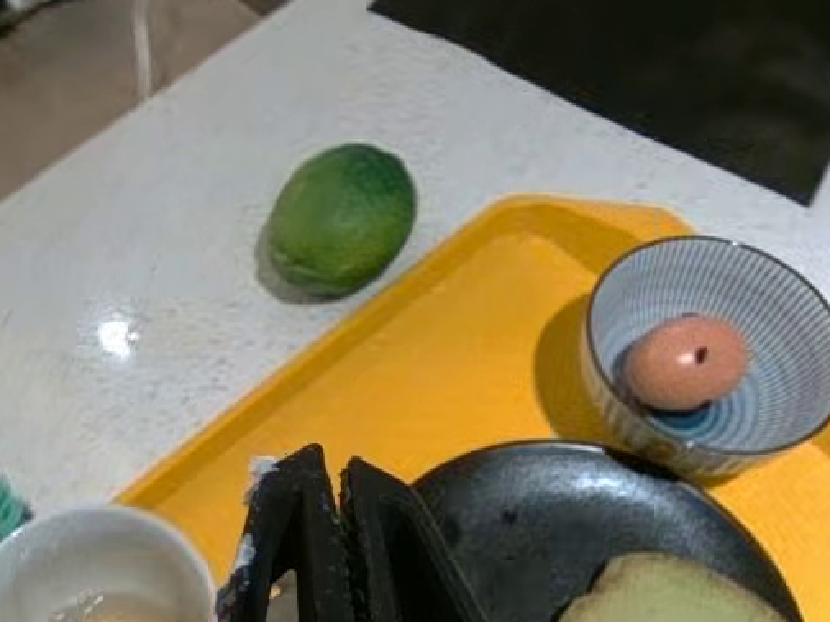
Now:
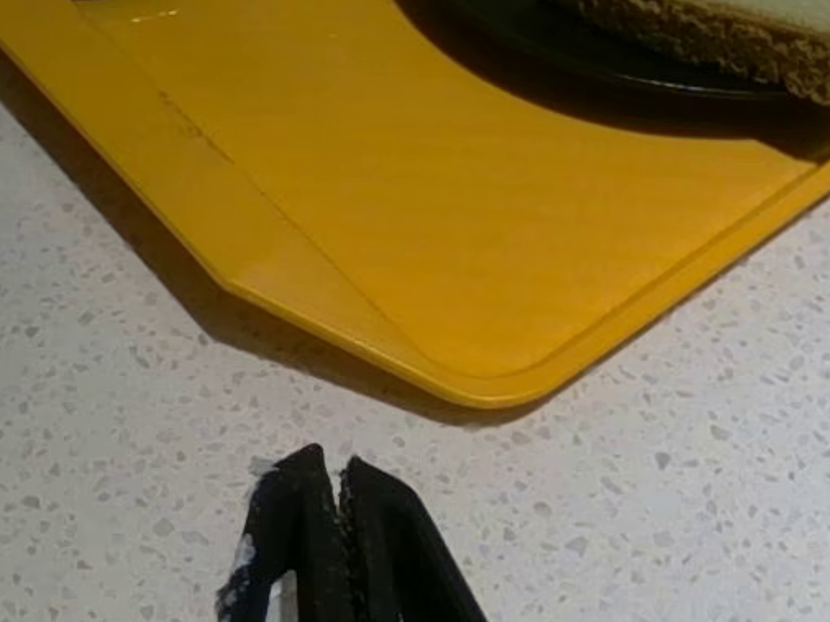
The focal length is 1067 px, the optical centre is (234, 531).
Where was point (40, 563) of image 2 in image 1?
out of view
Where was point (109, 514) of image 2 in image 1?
out of view
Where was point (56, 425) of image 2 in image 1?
out of view
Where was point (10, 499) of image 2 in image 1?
out of view
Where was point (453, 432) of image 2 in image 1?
out of view
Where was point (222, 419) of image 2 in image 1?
out of view
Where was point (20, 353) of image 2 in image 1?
out of view
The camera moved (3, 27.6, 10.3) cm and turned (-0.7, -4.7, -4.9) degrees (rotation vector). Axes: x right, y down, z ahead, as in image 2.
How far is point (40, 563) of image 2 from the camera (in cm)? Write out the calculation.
Same point in image 1: out of view, so can't triangulate
Depth by eye ~ 27.7 cm
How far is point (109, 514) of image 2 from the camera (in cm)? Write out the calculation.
Same point in image 1: out of view, so can't triangulate
Depth by eye ~ 28.2 cm
